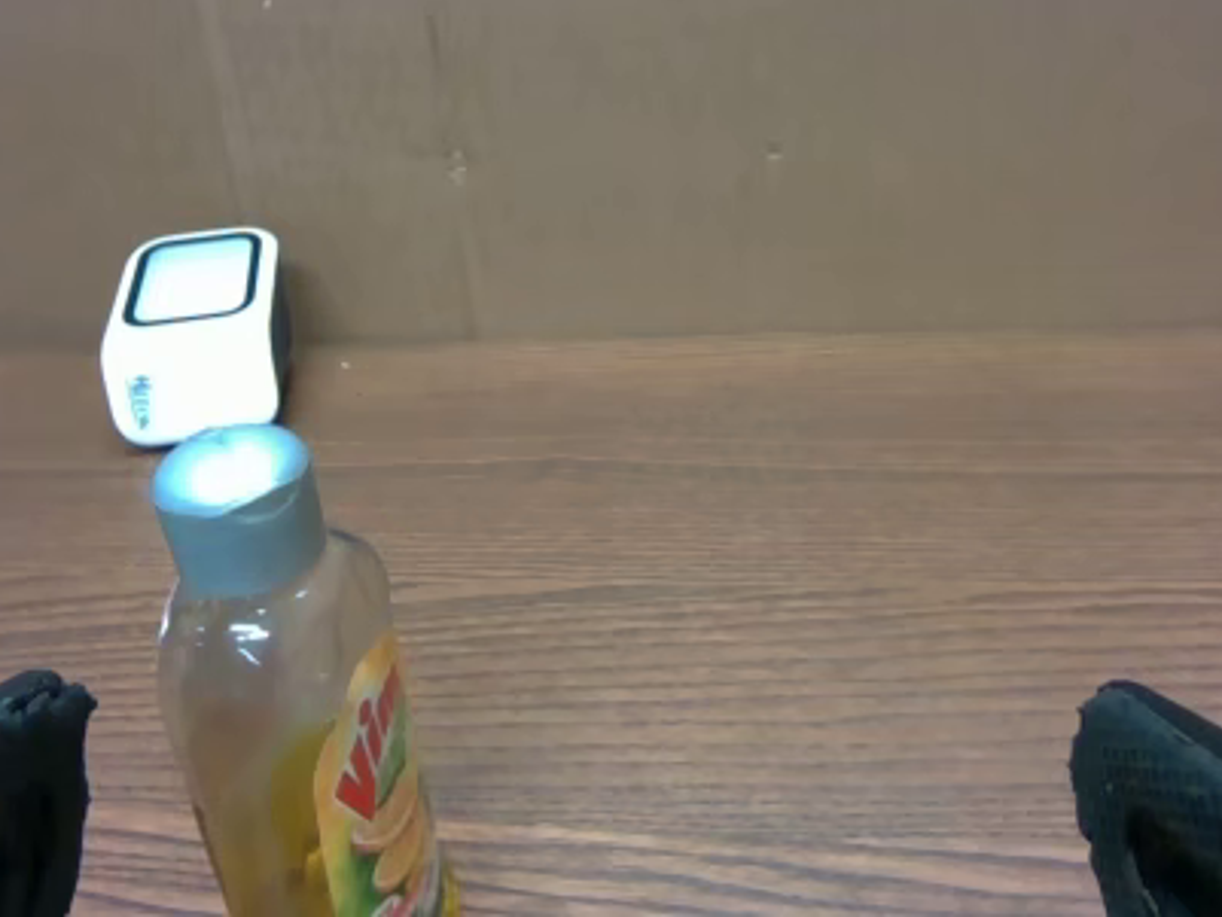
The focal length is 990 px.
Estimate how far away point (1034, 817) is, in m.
0.297
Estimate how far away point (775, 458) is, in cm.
49.7
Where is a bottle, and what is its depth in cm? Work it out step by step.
Pixel: (284, 702)
Endpoints: (162, 711), (397, 658)
Apparent span = sqrt((397 - 162)^2 + (711 - 658)^2) = 241 px
Physical span: about 4.9 cm
Distance = focal length * physical span / apparent span = 990 * 4.9 / 241 = 20.1 cm
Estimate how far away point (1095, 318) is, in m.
0.605
